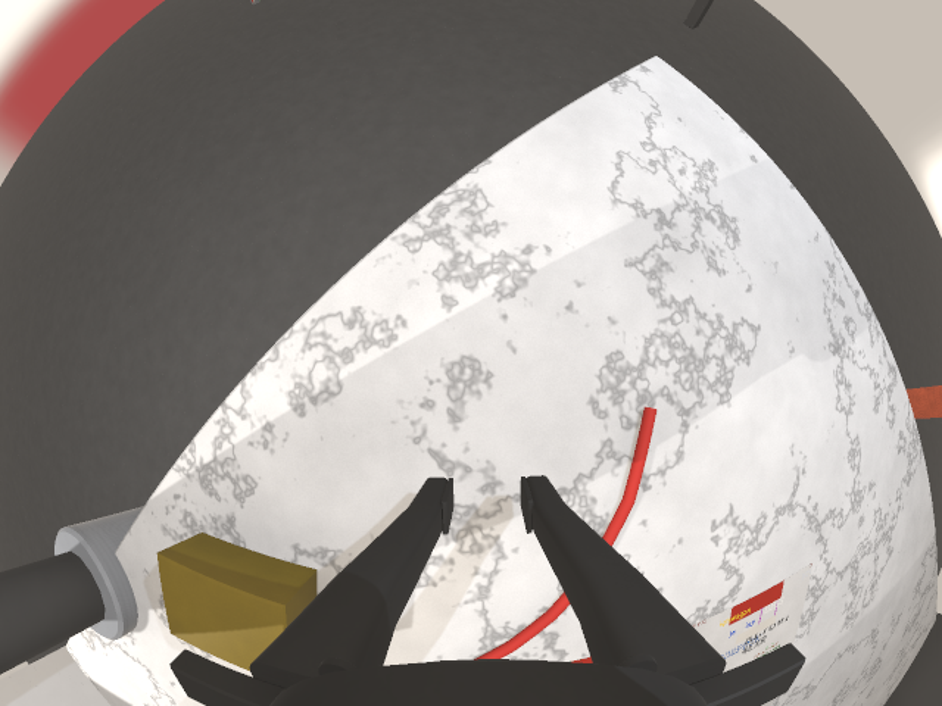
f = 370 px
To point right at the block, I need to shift 0.106 meters left and 0.048 meters down.
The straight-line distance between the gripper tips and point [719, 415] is 0.134 meters.
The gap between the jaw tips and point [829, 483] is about 0.255 meters.
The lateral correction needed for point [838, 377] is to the right.
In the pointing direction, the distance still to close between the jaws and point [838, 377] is 0.046 meters.
